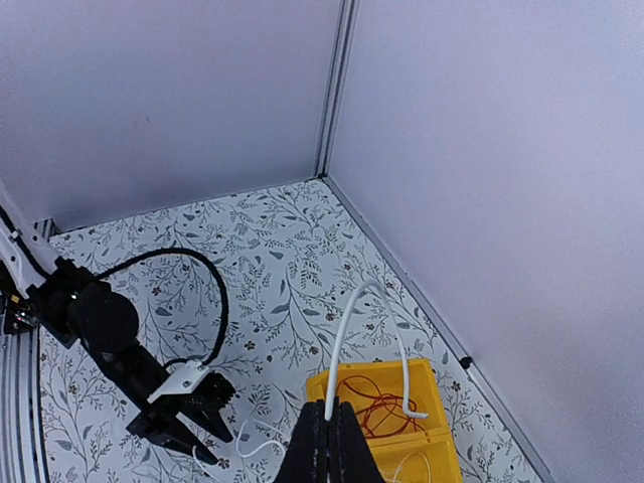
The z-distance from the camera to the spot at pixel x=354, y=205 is 33.2 inches.
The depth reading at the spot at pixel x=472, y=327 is 22.2 inches.
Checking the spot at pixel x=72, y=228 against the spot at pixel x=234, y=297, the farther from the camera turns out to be the spot at pixel x=72, y=228.
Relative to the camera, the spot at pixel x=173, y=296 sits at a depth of 22.7 inches.
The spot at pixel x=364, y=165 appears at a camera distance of 30.4 inches.
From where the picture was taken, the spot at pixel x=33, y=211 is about 24.4 inches away.
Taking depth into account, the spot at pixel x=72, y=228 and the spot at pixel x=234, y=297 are 19.7 inches apart.
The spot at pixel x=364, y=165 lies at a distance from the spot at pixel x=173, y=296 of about 19.5 inches.
